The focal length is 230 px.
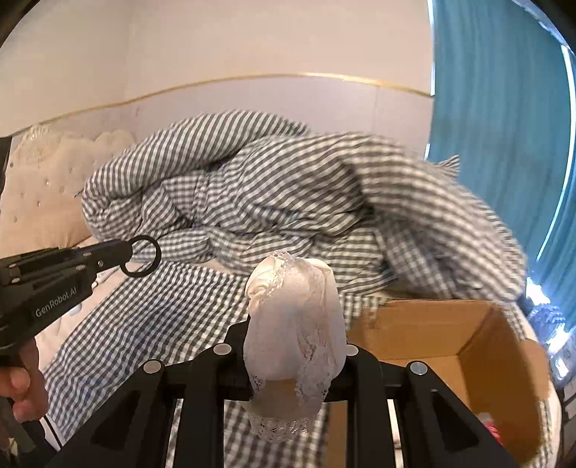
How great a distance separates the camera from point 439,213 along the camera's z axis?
0.975 feet

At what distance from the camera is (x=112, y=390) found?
245 mm

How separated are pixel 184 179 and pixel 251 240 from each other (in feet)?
0.769

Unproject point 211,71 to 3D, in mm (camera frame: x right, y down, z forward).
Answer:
(-459, -991, 1104)

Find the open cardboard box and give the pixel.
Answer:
(492,354)

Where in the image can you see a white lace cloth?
(293, 328)

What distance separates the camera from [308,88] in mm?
1082

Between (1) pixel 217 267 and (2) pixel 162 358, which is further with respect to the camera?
(1) pixel 217 267

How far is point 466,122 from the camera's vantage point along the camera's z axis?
0.974 m

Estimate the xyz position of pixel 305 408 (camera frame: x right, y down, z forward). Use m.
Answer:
(0.007, 0.071, 0.075)

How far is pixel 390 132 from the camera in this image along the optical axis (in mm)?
1102

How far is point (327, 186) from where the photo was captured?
420mm

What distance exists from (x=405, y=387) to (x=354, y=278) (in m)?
0.438

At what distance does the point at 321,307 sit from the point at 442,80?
1506 mm

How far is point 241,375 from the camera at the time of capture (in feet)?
0.240

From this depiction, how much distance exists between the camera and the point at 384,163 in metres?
0.349

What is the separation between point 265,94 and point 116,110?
1.163m

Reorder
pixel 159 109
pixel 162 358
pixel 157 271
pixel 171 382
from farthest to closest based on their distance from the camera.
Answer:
pixel 159 109 > pixel 157 271 > pixel 162 358 > pixel 171 382
